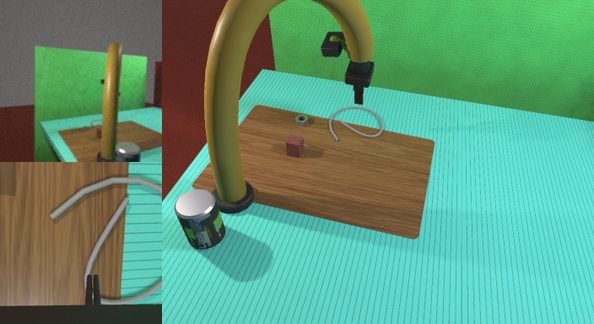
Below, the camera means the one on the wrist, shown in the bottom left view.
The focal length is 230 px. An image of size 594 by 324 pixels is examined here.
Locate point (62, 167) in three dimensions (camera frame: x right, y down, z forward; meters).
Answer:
(-0.021, -0.086, 0.261)

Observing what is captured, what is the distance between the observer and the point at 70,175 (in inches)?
10.38

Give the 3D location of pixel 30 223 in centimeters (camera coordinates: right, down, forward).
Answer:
(-5.8, -2.3, 26.7)

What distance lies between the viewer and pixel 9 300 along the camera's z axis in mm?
278

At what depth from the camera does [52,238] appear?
273 mm

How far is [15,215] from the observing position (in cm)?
26.4

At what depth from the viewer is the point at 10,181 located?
0.846 ft

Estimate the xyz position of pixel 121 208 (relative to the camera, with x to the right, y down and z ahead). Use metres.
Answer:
(0.048, -0.041, 0.269)

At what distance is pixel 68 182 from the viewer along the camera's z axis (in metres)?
0.27

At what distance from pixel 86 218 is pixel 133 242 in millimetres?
67

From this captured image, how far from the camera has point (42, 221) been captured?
0.880 feet

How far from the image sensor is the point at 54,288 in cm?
28.2

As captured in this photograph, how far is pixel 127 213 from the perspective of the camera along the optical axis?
0.28m
